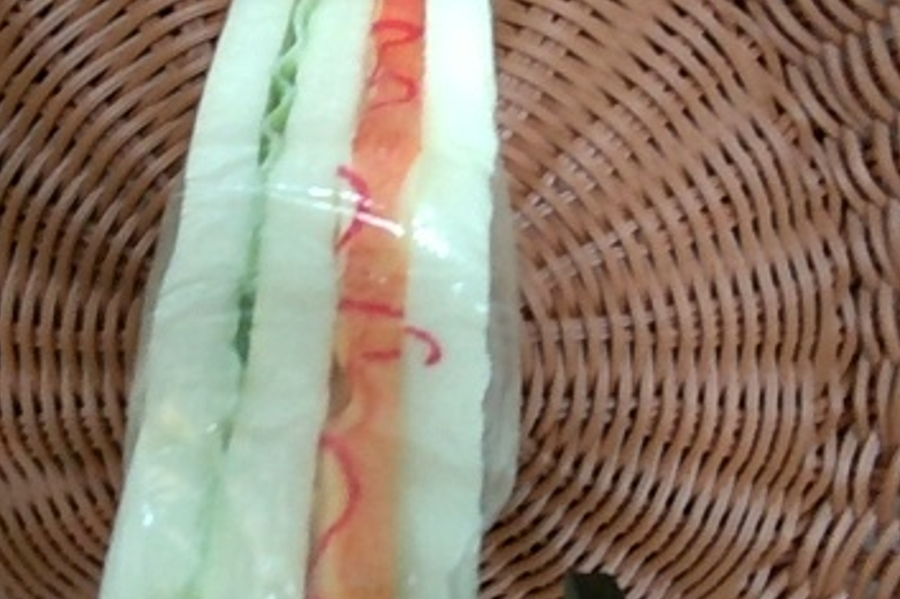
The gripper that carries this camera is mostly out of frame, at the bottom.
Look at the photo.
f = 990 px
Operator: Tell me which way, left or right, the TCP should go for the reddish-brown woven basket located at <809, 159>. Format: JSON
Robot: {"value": "right"}
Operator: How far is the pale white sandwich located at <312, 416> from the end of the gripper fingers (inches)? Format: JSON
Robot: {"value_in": 1.9}
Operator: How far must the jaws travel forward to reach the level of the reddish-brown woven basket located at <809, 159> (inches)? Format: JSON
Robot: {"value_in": 2.5}
